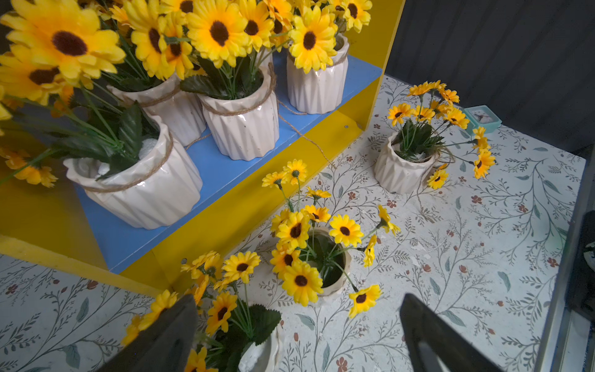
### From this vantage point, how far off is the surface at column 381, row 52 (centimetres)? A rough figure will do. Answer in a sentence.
In this image, the depth of the surface at column 381, row 52 is roughly 38 centimetres.

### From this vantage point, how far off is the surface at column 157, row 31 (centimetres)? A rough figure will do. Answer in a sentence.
In this image, the depth of the surface at column 157, row 31 is roughly 12 centimetres.

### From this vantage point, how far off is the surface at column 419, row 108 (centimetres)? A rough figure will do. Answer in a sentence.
In this image, the depth of the surface at column 419, row 108 is roughly 34 centimetres.

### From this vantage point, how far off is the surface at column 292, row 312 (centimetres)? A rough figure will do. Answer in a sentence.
In this image, the depth of the surface at column 292, row 312 is roughly 31 centimetres.

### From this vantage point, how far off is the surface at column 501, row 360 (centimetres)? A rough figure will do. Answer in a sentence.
In this image, the depth of the surface at column 501, row 360 is roughly 27 centimetres.

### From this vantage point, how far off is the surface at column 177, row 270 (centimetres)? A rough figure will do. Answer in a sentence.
In this image, the depth of the surface at column 177, row 270 is roughly 33 centimetres.

